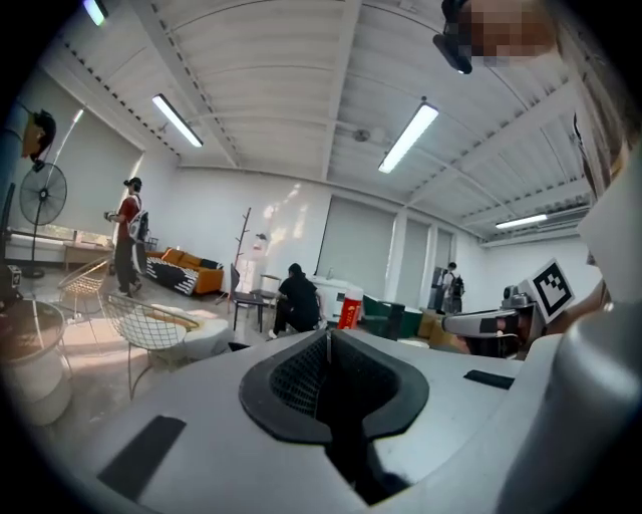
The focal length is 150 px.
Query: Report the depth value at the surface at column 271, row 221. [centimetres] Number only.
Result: 288.7
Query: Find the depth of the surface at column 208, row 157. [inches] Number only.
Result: 101.8
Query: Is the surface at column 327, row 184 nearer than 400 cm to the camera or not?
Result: Yes
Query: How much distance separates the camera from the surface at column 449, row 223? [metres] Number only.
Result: 3.362
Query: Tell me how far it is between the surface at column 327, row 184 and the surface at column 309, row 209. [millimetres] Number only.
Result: 705
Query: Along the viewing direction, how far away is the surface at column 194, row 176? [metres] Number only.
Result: 2.700
